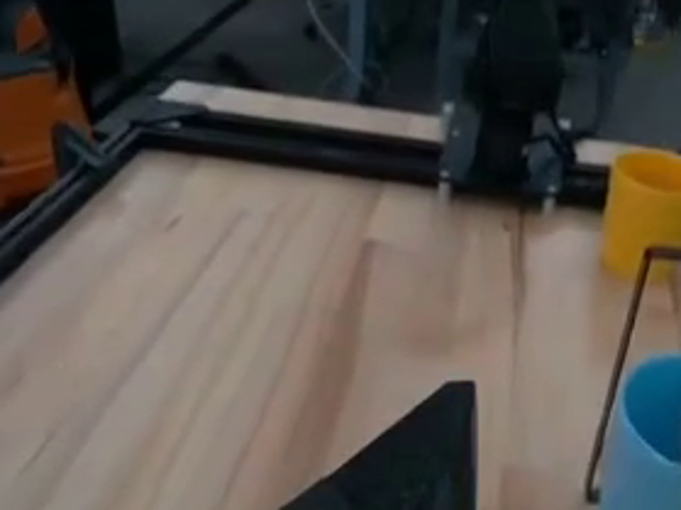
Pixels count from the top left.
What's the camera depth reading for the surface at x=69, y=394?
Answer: 22.0 in.
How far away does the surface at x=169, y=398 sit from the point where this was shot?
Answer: 21.8 in.
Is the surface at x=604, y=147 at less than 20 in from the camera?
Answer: No.
